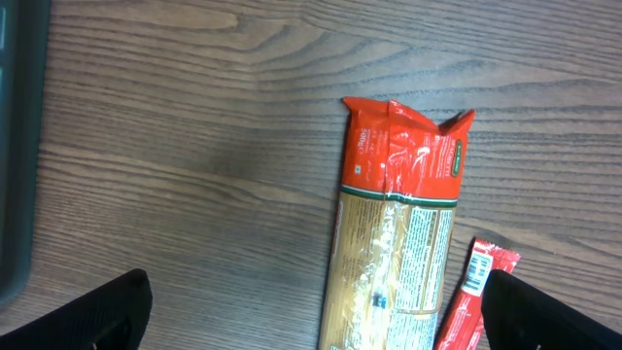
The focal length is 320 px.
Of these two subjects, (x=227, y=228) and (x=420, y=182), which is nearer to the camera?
(x=420, y=182)

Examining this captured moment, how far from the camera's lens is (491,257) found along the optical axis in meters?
0.242

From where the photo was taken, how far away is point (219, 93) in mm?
240

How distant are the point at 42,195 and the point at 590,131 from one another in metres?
0.433

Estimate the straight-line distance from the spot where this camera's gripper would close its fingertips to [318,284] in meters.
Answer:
0.170

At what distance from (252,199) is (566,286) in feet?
0.856

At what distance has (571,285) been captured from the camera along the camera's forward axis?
25.1 cm

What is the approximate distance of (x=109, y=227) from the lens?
0.255m

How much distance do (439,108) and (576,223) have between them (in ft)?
0.466

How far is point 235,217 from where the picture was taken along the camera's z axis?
251 millimetres

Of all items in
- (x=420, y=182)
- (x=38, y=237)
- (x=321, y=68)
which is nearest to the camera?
(x=420, y=182)

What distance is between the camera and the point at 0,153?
221 millimetres

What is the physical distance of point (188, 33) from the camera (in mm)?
236

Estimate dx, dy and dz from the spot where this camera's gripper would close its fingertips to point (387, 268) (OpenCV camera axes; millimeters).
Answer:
(52, 30, 122)

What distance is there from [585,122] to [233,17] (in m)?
0.276

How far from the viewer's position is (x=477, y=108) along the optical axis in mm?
236

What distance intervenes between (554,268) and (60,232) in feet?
1.318

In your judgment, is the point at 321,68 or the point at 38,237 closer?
the point at 321,68

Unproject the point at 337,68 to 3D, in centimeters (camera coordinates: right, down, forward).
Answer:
(1.9, -8.0, 23.6)

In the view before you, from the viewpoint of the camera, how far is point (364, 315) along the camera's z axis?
22.5 cm

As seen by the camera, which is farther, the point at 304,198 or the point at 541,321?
the point at 304,198

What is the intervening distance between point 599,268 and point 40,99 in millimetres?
459

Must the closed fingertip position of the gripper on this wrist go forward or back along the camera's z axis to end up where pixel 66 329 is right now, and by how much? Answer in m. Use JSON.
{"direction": "back", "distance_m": 0.028}

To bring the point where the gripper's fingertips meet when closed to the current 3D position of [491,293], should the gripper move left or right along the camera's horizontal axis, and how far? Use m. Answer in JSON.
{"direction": "right", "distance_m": 0.048}

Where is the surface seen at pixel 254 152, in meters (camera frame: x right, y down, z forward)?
(-0.045, -0.018, 0.245)

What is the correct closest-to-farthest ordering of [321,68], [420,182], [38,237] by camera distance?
[420,182], [321,68], [38,237]

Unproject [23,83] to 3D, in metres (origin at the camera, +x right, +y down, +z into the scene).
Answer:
(-0.210, -0.068, 0.227)
